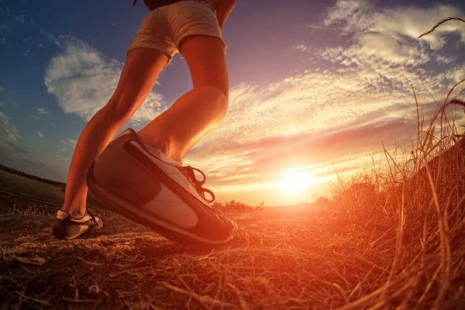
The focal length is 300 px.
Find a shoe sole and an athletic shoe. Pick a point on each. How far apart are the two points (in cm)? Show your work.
Shoe sole: pixel (143, 214), depth ≈ 47.0 cm
Athletic shoe: pixel (156, 192), depth ≈ 47.7 cm
Difference in the image plane ≈ 3.9 cm
Depth difference = 47.7 − 47.0 = 0.7 cm
Distance = √(difference in the image plane² + depth difference²) = √(3.9² + 0.7²) = 4.0 cm
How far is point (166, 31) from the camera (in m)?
0.64
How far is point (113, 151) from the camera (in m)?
0.48
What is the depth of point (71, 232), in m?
0.63
